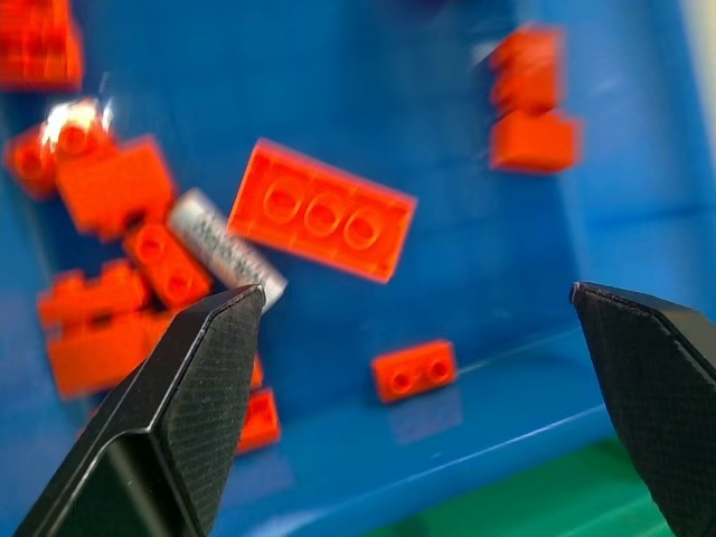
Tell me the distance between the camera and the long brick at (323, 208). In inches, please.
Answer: 6.2 in.
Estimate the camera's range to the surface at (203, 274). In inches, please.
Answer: 5.8 in.
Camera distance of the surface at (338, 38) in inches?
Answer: 6.9 in.
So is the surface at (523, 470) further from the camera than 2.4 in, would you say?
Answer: Yes.
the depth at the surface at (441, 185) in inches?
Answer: 7.1 in.
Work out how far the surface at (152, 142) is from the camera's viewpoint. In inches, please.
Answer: 6.1 in.
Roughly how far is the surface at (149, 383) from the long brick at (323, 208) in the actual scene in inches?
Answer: 4.0 in.
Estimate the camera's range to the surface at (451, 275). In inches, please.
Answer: 7.2 in.
